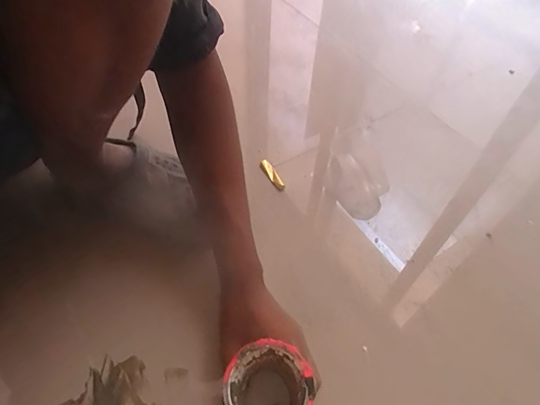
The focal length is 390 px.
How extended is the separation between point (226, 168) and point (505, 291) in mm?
360

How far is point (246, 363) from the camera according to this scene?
12.78 inches

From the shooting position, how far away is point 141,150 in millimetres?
491

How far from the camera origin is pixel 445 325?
434mm

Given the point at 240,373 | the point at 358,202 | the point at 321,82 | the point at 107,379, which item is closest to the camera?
the point at 240,373

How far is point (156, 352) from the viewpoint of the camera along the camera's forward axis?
40.7 cm

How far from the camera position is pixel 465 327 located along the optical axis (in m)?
0.434

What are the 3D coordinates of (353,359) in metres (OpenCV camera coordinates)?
(0.090, 0.169, 0.417)

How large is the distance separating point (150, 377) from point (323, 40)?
0.674 meters

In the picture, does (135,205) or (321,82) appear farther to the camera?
(321,82)

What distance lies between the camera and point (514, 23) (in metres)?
0.909

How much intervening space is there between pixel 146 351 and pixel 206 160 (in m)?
0.211

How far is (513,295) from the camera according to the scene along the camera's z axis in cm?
45.9

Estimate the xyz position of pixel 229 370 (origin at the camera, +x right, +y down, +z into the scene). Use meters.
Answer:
(-0.033, 0.135, 0.311)

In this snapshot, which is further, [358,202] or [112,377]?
[358,202]

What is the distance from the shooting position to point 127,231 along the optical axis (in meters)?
0.458

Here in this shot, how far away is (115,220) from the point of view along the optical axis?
0.459 metres

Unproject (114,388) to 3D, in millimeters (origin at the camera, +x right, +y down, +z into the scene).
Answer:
(-155, 185, 385)

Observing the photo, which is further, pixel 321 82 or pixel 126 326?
pixel 321 82

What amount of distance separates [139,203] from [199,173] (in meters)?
0.098

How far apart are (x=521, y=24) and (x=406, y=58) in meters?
0.421

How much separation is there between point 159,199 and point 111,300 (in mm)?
127

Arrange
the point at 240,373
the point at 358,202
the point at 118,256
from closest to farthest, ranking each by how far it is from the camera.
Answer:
the point at 240,373
the point at 118,256
the point at 358,202
